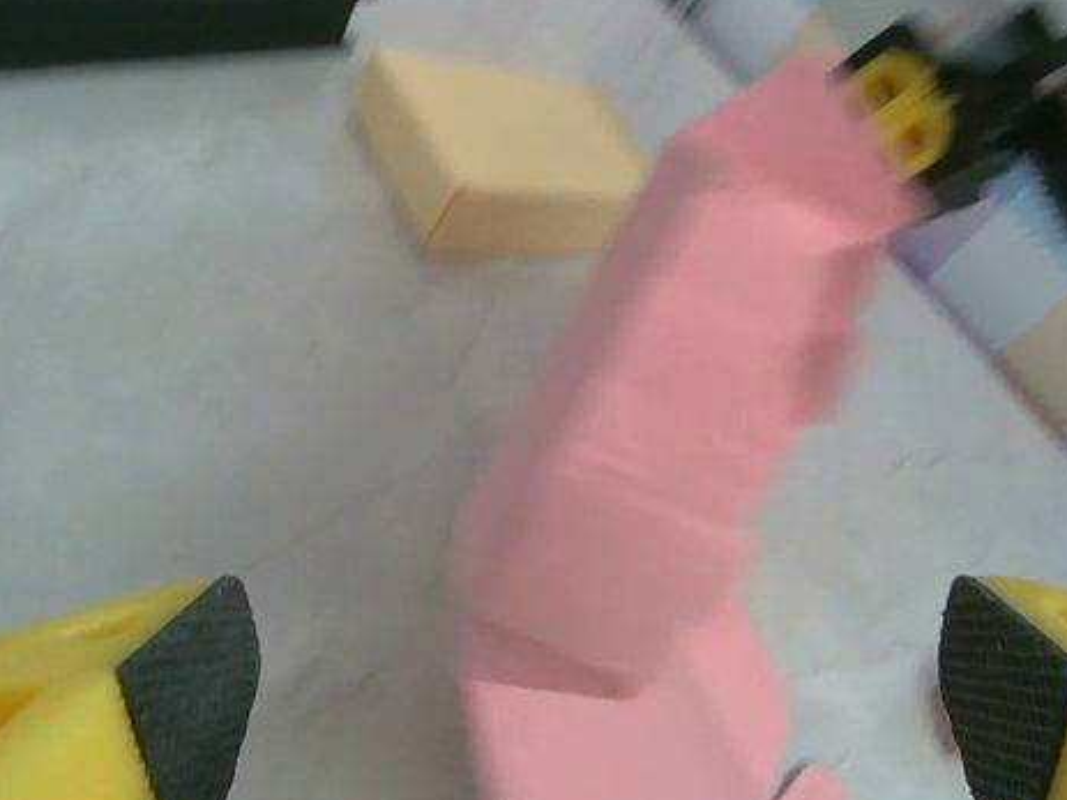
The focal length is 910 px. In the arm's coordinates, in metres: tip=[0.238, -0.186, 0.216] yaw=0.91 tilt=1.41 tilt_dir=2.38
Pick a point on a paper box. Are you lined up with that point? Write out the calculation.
Paper box: at (671, 397)
Spot straight below the gripper: below the image
Offset right in the image ≈ 0.033 m
Offset up in the image ≈ 0.074 m
Image right, in the arm's axes = (cos(yaw), sin(yaw)) = (cos(0.91), sin(0.91)) = (0.614, 0.790)
Image up, in the arm's axes = (-sin(yaw), cos(yaw)) = (-0.790, 0.614)
Move = offset right × image right + offset up × image up = 0.033 × (0.614, 0.790) + 0.074 × (-0.790, 0.614) = (-0.038, 0.072) m
Target = tip + move = (0.238, -0.186) + (-0.038, 0.072) = (0.200, -0.114) m
Distance to move = √((-0.038)² + 0.072²) = 0.081 m
Lined up (within 0.02 m)? 0.081 ≥ 0.02, so no
